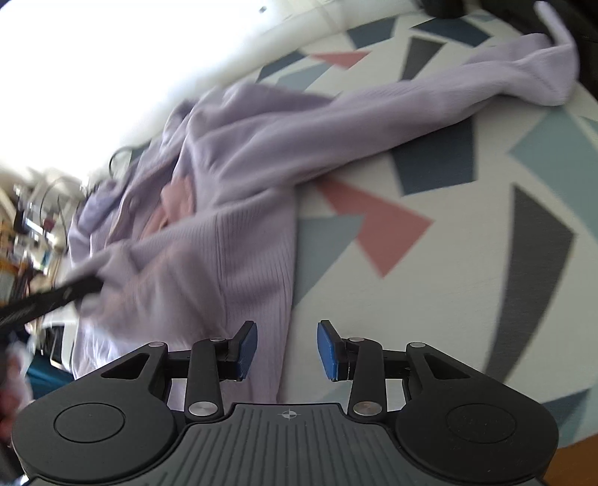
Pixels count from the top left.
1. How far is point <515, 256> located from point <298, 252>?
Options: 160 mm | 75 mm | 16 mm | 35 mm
160 mm
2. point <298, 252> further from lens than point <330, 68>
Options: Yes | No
No
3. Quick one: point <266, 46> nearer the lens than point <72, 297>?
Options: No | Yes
No
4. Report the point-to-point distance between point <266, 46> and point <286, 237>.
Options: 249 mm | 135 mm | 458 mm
458 mm
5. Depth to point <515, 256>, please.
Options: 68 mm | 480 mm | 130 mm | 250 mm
130 mm
